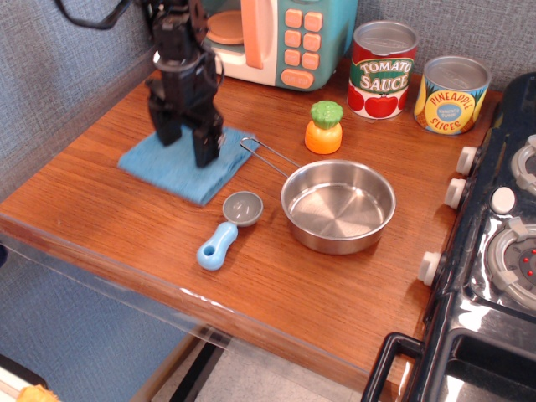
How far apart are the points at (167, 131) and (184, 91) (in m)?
0.08
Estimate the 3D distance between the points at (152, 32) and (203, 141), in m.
0.10
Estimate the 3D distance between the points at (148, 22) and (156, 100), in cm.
9.4
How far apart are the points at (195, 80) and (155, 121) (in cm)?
7.4
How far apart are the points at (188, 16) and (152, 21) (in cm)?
3.2
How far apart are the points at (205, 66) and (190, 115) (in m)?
0.05
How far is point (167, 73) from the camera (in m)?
0.46
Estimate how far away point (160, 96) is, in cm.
50.7
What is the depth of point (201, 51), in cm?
46.4
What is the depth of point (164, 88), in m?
0.48
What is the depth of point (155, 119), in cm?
51.4
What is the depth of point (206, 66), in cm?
47.0
